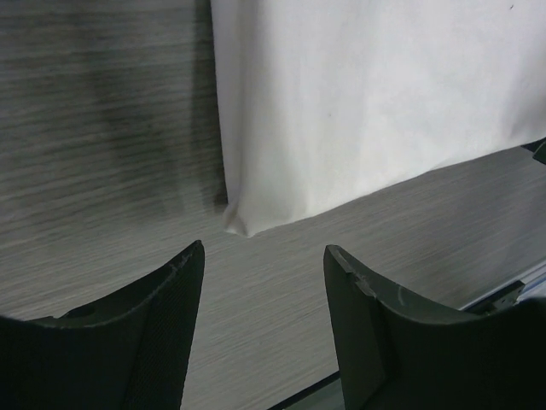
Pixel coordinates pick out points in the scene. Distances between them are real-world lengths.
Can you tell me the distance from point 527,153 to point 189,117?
0.315 m

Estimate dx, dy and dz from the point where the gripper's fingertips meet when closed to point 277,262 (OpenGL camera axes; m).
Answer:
(0.006, -0.018, -0.068)

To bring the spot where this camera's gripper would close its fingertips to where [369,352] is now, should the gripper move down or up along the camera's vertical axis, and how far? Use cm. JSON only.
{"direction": "down", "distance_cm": 1.8}

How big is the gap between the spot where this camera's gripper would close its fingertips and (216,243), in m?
0.045

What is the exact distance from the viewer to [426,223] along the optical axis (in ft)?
0.927

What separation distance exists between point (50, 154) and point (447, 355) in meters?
0.138

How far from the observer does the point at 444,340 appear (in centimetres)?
4.9

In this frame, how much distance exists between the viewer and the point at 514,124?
220mm

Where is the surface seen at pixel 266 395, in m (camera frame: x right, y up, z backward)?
(-0.007, -0.175, -0.310)

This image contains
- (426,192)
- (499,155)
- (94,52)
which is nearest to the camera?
(94,52)

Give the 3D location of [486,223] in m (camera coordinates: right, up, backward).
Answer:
(0.219, -0.017, -0.342)

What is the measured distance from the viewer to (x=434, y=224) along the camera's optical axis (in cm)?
29.0

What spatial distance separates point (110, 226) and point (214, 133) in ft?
0.206

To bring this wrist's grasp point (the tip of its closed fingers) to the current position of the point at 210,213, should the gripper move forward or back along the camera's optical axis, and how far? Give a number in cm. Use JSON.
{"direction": "forward", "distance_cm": 2.3}

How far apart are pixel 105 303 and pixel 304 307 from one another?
20.0 cm

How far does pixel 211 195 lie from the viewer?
0.166 m

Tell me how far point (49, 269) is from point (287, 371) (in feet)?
0.747

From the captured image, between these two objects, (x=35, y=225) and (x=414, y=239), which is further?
(x=414, y=239)

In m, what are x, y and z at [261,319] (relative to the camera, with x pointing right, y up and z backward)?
(-0.009, -0.082, -0.242)

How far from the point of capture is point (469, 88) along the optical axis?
0.181 meters

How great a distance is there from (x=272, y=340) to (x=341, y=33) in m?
0.221

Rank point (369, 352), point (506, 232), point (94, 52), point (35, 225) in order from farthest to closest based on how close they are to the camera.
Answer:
point (506, 232) > point (35, 225) > point (94, 52) > point (369, 352)

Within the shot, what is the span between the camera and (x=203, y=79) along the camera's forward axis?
136 millimetres

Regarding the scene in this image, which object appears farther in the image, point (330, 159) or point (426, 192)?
point (426, 192)

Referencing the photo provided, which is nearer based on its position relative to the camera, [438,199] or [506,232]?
[438,199]

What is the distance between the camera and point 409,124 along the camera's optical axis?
17.2cm

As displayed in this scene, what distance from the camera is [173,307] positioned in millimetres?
97
